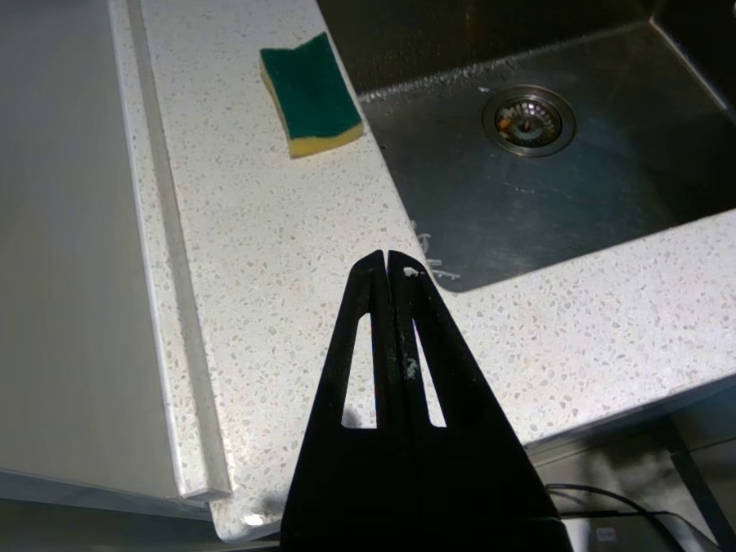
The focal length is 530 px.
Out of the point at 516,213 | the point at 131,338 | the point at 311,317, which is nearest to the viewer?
the point at 131,338

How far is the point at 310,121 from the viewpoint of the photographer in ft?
1.287

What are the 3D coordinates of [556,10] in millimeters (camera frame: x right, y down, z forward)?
(246, -348, 714)

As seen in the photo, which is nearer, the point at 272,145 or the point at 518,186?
the point at 272,145

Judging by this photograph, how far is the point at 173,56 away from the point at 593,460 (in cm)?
105.1

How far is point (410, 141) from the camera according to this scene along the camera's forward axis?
0.698 m

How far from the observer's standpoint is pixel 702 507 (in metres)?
1.027

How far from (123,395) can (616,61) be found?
0.770m

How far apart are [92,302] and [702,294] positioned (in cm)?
36.1

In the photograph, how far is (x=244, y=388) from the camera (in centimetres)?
33.5

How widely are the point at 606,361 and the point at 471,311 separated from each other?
3.31 inches

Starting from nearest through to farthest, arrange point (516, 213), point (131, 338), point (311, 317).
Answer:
point (131, 338) → point (311, 317) → point (516, 213)

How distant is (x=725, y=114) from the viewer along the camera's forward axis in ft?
2.309

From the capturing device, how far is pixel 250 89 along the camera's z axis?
447 millimetres

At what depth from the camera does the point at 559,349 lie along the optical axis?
0.328 metres

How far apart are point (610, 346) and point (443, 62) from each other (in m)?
0.513

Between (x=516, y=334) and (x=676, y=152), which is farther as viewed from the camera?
(x=676, y=152)

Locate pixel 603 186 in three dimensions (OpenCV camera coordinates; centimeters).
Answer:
(28.6, -11.0, 66.5)

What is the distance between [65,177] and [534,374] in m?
0.282

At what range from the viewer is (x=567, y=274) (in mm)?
356

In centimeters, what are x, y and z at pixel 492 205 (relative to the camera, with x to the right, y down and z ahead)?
(15.0, -8.5, 65.5)

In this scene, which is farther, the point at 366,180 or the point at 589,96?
the point at 589,96

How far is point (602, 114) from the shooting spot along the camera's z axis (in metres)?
0.715
